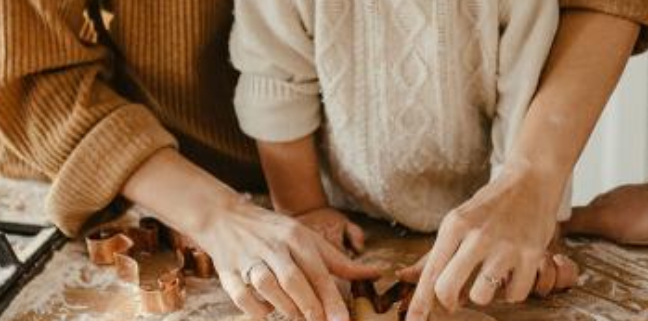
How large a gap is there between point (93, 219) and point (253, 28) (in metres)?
0.29

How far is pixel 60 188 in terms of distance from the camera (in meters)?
1.34

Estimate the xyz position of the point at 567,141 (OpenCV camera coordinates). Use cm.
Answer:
(26, -2, 128)

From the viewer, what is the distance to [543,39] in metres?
1.30

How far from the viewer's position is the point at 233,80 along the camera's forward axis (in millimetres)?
1495

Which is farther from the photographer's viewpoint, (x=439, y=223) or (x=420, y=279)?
(x=439, y=223)

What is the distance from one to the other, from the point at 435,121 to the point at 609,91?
0.65 feet

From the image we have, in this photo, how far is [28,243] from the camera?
1.41 m

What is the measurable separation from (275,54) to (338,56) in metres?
0.07

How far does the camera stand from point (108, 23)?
1471mm

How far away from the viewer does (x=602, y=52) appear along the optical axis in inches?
52.1

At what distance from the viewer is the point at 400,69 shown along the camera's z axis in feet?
4.34

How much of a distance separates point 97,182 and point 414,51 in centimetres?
37

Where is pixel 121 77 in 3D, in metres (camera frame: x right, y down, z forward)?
(-0.24, -0.10, 1.49)

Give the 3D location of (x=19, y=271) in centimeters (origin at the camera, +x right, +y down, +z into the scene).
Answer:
(-32, 12, 133)

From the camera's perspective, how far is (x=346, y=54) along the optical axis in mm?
1323

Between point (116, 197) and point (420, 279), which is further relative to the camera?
point (116, 197)

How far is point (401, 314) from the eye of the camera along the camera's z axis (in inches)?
47.8

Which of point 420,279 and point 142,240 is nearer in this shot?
point 420,279

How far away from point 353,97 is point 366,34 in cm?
8

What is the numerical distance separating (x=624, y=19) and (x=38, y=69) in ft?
2.10
